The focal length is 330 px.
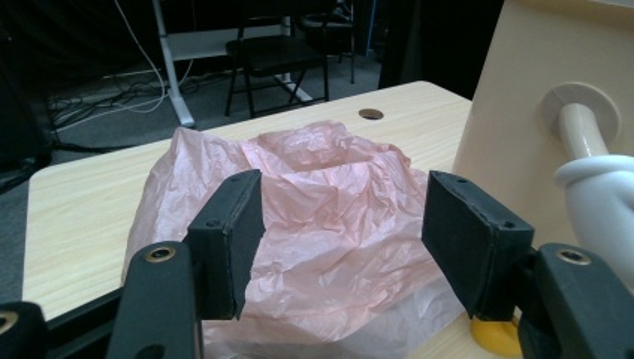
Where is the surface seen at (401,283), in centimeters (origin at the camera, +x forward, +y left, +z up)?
(18.4, -4.8, -5.9)

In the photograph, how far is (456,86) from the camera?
5.085 ft

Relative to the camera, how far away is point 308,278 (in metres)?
0.156

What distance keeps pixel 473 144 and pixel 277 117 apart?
0.440m

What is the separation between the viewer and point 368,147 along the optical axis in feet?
0.758

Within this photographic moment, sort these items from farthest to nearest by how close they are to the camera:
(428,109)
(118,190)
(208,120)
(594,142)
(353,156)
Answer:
(208,120) → (428,109) → (118,190) → (353,156) → (594,142)

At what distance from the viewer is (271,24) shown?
6.228 feet

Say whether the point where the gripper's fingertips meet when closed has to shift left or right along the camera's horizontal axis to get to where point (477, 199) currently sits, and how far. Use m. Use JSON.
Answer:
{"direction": "right", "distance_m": 0.033}

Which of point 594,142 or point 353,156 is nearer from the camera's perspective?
point 594,142

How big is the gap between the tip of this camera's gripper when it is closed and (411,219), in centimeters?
8.8

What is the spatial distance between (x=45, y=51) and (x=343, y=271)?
2.312m

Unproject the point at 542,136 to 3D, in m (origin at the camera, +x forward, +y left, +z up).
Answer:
(0.172, -0.121, 0.023)

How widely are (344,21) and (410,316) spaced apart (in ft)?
7.469

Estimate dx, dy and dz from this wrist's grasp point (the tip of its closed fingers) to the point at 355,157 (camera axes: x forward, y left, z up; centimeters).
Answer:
(11.4, -1.7, 2.3)

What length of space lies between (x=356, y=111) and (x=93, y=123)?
1731 mm

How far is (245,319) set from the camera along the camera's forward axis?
0.435 ft

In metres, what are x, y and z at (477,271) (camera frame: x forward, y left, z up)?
(0.077, -0.038, -0.022)

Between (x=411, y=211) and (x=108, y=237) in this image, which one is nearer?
(x=411, y=211)

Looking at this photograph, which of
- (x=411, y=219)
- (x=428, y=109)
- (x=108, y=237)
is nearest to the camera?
(x=411, y=219)

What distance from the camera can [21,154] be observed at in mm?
1355

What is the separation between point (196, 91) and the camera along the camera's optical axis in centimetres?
216.1

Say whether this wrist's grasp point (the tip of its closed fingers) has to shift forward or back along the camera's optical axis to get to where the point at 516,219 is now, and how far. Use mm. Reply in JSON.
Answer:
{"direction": "back", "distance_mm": 38}

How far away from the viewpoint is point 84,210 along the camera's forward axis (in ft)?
1.303

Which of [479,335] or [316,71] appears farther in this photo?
[316,71]

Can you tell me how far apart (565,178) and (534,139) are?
51 millimetres

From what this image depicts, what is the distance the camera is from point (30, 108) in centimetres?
131.7

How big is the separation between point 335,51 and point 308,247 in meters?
2.772
